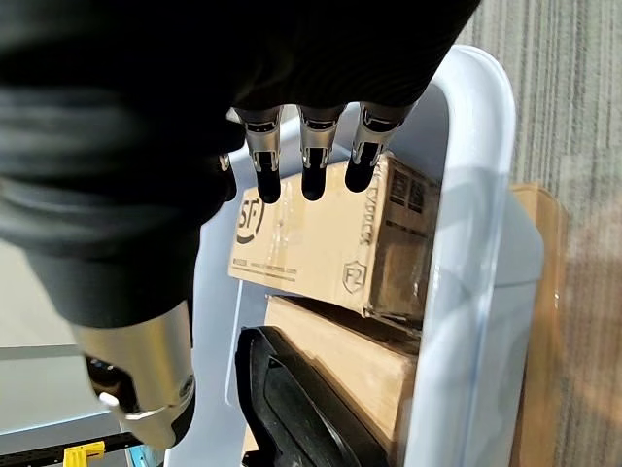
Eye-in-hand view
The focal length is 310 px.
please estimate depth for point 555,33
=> Relative to the camera, point 555,33 sits at a depth of 43.5 centimeters.
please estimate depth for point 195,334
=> Relative to the camera, point 195,334 sits at a depth of 46.0 centimeters.
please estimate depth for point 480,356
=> Relative to the camera, point 480,356 sits at a depth of 14.8 centimeters.
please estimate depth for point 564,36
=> Relative to the camera, point 564,36 sits at a depth of 42.6 centimeters.
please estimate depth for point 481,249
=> Relative to the camera, point 481,249 sits at a depth of 14.4 centimeters.
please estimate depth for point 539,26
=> Relative to the camera, point 539,26 sits at a depth of 45.1 centimeters.
